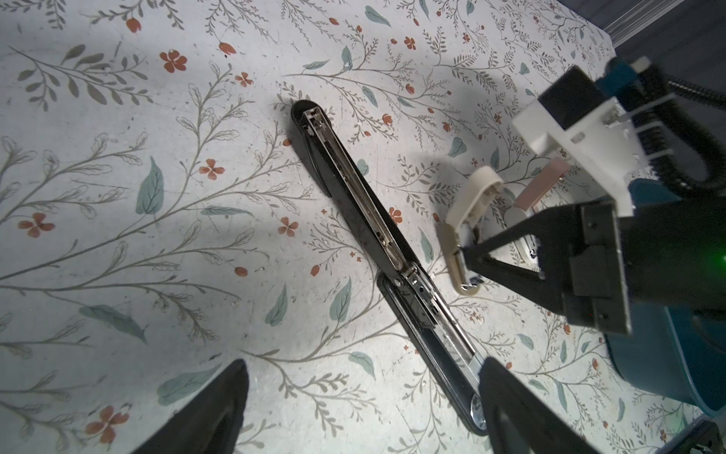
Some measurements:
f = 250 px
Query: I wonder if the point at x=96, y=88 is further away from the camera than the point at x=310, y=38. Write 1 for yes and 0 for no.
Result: 0
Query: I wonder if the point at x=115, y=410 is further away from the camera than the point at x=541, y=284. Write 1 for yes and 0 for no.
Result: 0
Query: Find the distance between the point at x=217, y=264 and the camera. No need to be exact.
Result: About 16 centimetres from the camera.
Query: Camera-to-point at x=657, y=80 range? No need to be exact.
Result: Roughly 15 centimetres.
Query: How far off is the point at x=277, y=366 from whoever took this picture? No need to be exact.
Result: I'd estimate 17 centimetres.
